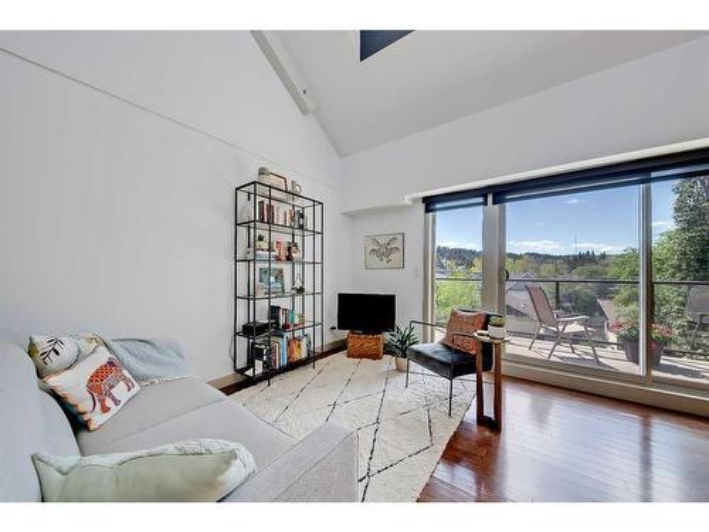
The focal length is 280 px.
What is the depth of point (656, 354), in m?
2.53
